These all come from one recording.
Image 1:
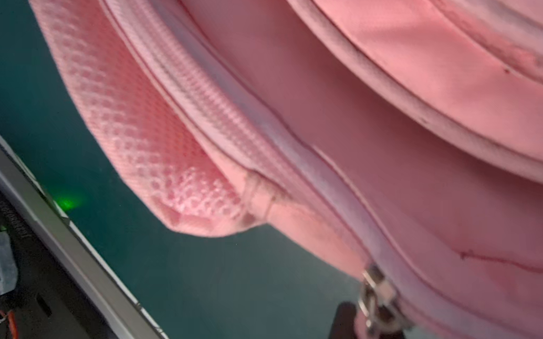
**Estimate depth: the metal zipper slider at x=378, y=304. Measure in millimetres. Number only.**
82

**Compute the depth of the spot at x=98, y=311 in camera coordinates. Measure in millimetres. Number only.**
245

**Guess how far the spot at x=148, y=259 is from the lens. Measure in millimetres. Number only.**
218

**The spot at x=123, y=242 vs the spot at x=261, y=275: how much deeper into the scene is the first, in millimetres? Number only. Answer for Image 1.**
50

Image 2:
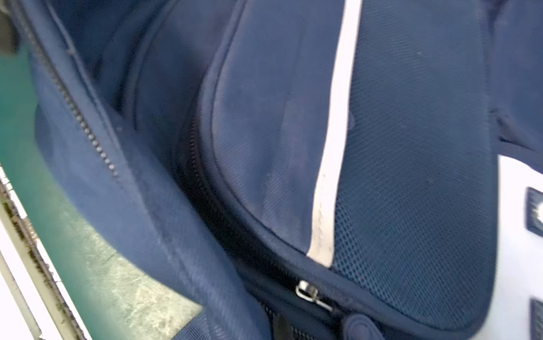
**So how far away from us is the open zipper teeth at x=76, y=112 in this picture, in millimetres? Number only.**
67

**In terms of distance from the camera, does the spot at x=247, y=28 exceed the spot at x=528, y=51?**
Nope

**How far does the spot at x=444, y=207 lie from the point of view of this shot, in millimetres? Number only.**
139

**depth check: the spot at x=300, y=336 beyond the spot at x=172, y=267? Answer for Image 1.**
Nope

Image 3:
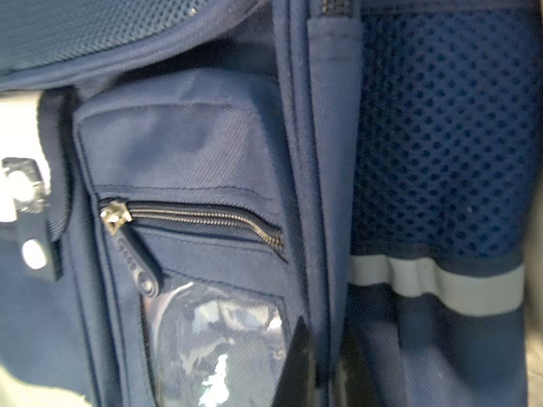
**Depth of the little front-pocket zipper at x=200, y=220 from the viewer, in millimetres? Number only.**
112

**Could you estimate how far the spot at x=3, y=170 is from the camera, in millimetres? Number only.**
153

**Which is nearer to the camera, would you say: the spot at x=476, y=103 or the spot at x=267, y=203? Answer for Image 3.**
spot at x=476, y=103

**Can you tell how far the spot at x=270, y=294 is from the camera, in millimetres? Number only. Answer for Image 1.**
176

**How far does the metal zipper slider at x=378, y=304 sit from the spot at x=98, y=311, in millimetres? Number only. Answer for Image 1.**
210

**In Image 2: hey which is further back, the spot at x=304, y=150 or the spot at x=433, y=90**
spot at x=433, y=90

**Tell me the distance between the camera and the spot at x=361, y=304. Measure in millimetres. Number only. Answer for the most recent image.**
97

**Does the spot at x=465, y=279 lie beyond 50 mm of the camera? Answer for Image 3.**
Yep

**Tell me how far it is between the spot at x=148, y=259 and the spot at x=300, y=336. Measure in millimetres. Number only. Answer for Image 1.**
97

